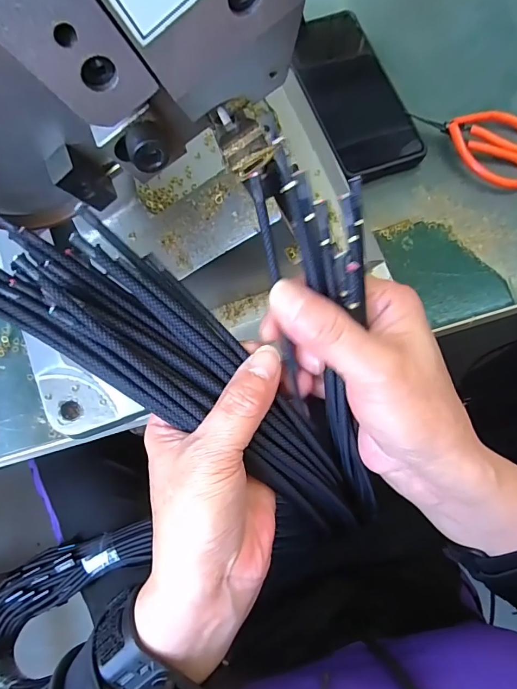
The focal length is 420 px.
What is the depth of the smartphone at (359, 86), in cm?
36.0
